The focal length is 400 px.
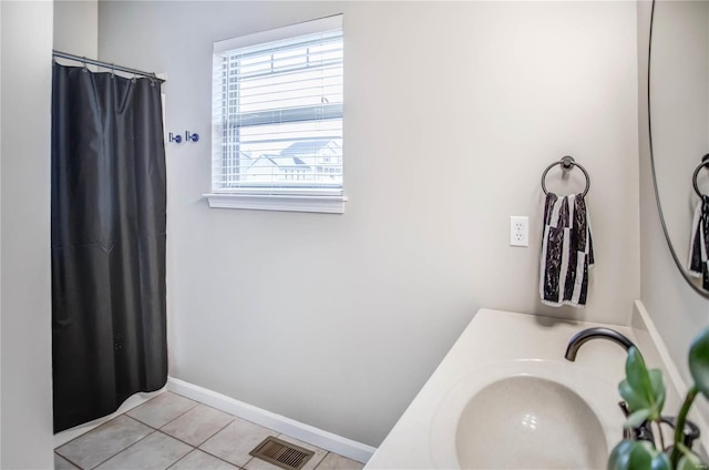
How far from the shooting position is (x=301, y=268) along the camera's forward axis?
2.19m

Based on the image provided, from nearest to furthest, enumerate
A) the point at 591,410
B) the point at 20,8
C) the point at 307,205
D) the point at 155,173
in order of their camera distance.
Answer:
1. the point at 591,410
2. the point at 20,8
3. the point at 307,205
4. the point at 155,173

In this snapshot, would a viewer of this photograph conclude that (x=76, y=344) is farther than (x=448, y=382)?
Yes

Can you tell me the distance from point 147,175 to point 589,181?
2.39 meters

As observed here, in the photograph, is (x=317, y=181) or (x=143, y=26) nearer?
(x=317, y=181)

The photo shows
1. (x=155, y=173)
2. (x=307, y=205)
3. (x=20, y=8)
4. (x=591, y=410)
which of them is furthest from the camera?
(x=155, y=173)

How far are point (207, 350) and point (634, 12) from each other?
8.94ft

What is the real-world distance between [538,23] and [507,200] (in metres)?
0.69

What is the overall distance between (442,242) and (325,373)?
97cm

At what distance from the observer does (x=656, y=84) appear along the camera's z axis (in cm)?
108

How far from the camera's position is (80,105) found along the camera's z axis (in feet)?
7.26

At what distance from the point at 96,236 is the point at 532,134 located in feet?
7.62

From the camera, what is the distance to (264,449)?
7.03 feet

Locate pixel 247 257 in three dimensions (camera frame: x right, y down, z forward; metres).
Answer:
(-0.63, 0.13, 2.37)

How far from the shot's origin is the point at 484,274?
5.66 ft

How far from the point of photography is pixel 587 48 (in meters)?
1.49

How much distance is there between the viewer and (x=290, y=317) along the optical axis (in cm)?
225

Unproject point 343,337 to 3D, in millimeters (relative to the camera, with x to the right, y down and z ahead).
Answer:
(-55, 534, 2092)

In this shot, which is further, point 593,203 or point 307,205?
point 307,205

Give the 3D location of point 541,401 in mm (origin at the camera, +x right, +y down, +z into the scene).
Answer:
(510, 455, 1097)

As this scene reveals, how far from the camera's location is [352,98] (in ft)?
6.51

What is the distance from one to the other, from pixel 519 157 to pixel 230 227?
1636 millimetres

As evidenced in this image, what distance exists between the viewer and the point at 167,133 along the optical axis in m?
2.62
